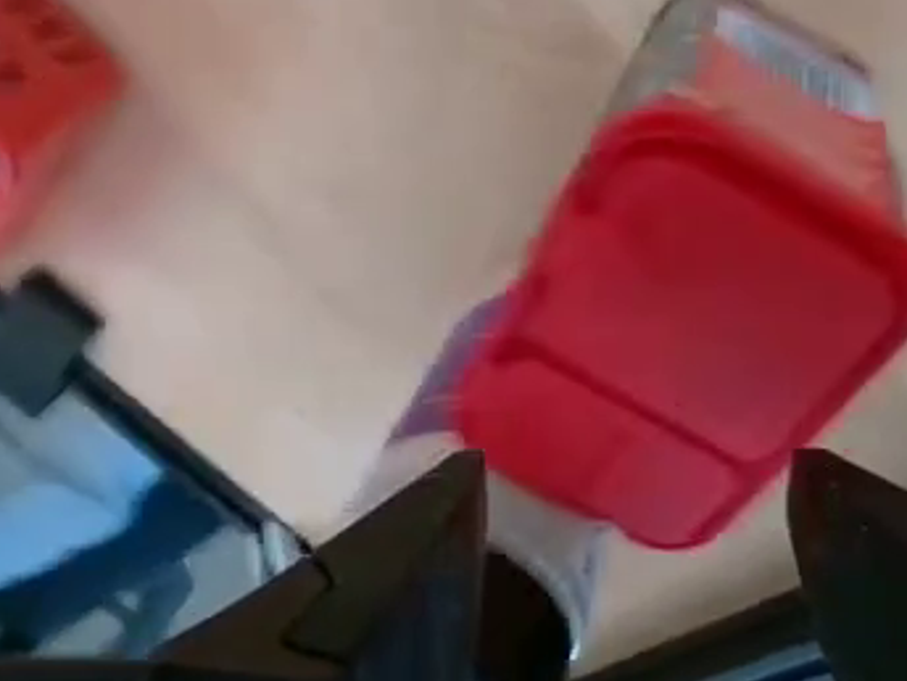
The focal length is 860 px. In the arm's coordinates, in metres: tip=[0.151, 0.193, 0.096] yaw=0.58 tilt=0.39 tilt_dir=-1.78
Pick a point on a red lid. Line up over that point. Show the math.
Red lid: pixel (705, 307)
Going straight down, the gripper lands at: (655, 415)
Gap right in the picture ≈ 0.004 m
Gap up in the picture ≈ 0.018 m
Picture right, in the arm's axes = (cos(yaw), sin(yaw)) = (cos(0.58), sin(0.58)) = (0.836, 0.548)
Picture up, in the arm's axes = (-sin(yaw), cos(yaw)) = (-0.548, 0.836)
Move = gap right × picture right + gap up × picture up = 0.004 × (0.836, 0.548) + 0.018 × (-0.548, 0.836) = (-0.007, 0.017) m
Target = tip + move = (0.151, 0.193) + (-0.007, 0.017) = (0.144, 0.210) m
Distance to move = √((-0.007)² + 0.017²) = 0.018 m
Lined up to begin with (within 0.02 m)? 0.018 < 0.02, so yes
